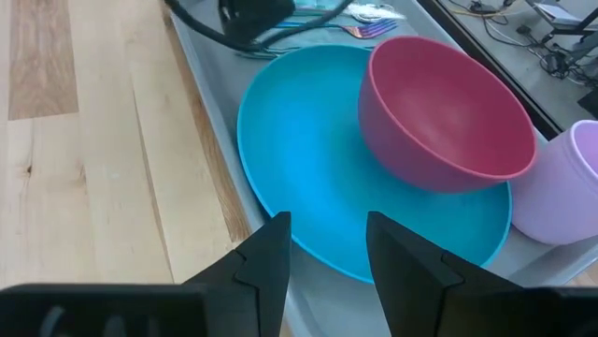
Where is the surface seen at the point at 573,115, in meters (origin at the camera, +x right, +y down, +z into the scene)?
(1.858, -0.370, 2.049)

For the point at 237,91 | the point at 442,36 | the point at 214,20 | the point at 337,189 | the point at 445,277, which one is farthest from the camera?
the point at 442,36

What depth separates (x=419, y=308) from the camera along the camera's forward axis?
69 mm

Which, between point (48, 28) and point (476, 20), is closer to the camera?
point (48, 28)

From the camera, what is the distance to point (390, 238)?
0.083 m

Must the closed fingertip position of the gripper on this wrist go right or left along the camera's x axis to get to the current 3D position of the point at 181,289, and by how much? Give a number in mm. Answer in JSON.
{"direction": "left", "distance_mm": 24}

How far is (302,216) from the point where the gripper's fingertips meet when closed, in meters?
0.134

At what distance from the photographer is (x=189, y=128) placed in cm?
26.8

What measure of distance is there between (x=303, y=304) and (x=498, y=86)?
0.822 feet

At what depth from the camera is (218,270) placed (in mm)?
64

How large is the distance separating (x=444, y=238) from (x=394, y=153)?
0.097 metres

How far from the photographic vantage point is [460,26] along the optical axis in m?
0.462

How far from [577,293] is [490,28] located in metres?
3.033

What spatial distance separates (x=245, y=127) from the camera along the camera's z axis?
9.63 inches

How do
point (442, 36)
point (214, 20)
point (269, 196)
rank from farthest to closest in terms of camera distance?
point (442, 36)
point (214, 20)
point (269, 196)

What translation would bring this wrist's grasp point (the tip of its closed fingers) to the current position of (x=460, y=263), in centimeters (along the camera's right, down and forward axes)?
(2.5, 0.2, -4.1)

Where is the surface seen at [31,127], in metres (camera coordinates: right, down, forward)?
(-0.209, -0.033, 0.234)

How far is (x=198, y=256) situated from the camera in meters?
0.215

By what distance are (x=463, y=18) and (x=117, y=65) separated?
280.7 centimetres

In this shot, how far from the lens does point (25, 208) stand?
204mm

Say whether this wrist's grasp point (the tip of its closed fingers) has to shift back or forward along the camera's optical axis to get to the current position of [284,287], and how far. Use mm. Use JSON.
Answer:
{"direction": "back", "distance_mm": 20}

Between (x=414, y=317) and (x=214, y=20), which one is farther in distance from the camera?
(x=214, y=20)

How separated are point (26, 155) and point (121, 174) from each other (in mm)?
67

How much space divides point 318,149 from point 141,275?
17.2cm

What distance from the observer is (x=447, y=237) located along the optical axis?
0.260m

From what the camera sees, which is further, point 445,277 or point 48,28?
point 48,28

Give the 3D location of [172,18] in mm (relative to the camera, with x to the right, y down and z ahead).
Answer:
(-138, -163, 325)
